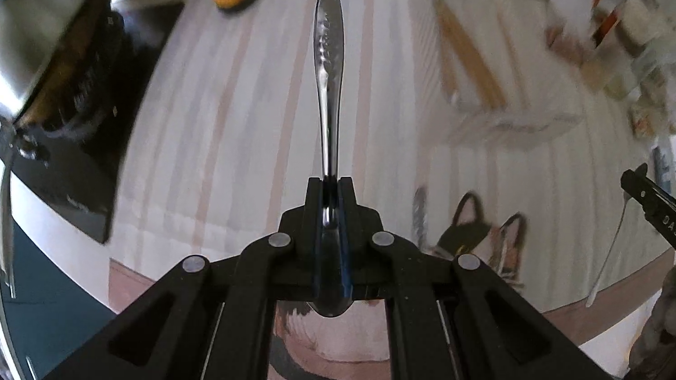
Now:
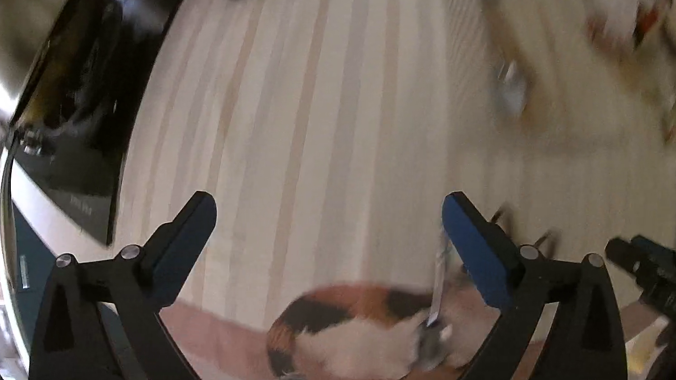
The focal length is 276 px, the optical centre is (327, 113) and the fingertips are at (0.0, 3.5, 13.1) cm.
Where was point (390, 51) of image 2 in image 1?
[365, 59]
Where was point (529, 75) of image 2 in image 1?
[489, 77]
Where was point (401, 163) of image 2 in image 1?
[376, 156]
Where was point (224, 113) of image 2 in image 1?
[219, 115]
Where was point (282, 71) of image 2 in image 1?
[271, 78]
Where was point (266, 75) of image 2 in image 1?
[257, 82]
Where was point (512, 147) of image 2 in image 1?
[475, 140]
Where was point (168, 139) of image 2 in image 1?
[166, 139]
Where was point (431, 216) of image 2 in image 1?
[404, 203]
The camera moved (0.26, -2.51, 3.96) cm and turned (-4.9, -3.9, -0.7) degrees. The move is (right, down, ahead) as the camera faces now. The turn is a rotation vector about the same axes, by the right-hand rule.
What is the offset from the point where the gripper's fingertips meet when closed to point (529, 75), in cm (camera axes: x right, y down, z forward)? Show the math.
Match in image 1: (489, 77)
Lens distortion: too large to triangulate
Depth ≈ 24.2 cm
Right of the camera ≈ 22.2 cm
Down from the camera ≈ -4.2 cm
From the fingertips = (right, down, depth) − fingertips = (22.2, -4.2, 24.2) − (0.0, 3.5, 13.1) = (22.2, -7.7, 11.1) cm
Between the fingers? no
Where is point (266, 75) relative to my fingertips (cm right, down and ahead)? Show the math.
Match in image 1: (257, 82)
Lens distortion: small
Corrected for the turn = (257, 82) rotated by (4.9, 3.9, 0.7) degrees = (276, 58)
Parallax in y = 58 − 75 = -17 px
Pixels from centre = 58 − 113 = -55 px
Depth = (focal length × move down − pixels from centre × move ahead) ÷ parallax = (276 × (-2.51) − (-55) × 3.96) ÷ (-17) = (-692.76 − (-217.8)) ÷ (-17) = -474.96 ÷ (-17) = 27.9 cm
Right of the camera ≈ -6.2 cm
Down from the camera ≈ -4.0 cm
From the fingertips = (right, down, depth) − fingertips = (-6.2, -4.0, 27.9) − (0.0, 3.5, 13.1) = (-6.2, -7.5, 14.8) cm
Between the fingers? no
